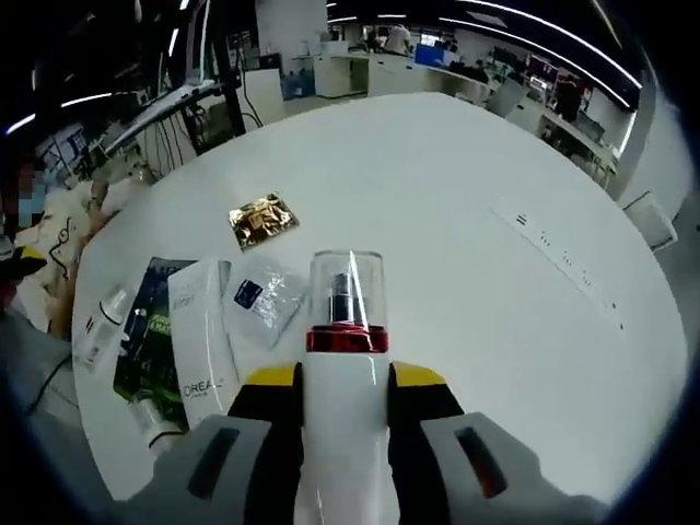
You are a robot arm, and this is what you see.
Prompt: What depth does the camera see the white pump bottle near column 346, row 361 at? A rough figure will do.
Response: 4 inches

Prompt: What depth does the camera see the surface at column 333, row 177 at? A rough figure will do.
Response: 11 inches

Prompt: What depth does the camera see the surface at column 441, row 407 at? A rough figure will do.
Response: 3 inches

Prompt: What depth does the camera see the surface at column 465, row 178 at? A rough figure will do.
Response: 11 inches

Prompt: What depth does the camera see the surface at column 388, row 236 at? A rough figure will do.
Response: 8 inches

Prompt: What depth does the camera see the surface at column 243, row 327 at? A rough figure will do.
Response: 6 inches

